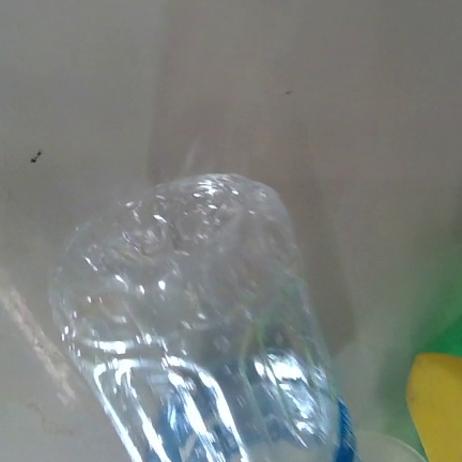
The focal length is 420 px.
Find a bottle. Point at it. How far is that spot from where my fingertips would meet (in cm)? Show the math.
Where the fingertips would meet: at (196, 377), depth ≈ 9.4 cm
Bottle: at (185, 320), depth ≈ 12.7 cm
Ahead = object depth - fingertip depth = 12.7 - 9.4 = 3.3 cm
Right of the fingertips ≈ -0.3 cm
Down from the fingertips ≈ -0.5 cm
Straight-line distance = √(ahead² + right² + down²) = √(3.3² + (-0.3)² + (-0.5)²) = 3.4 cm
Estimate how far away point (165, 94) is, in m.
0.122
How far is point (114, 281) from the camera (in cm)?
13.2
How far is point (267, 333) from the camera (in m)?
0.133
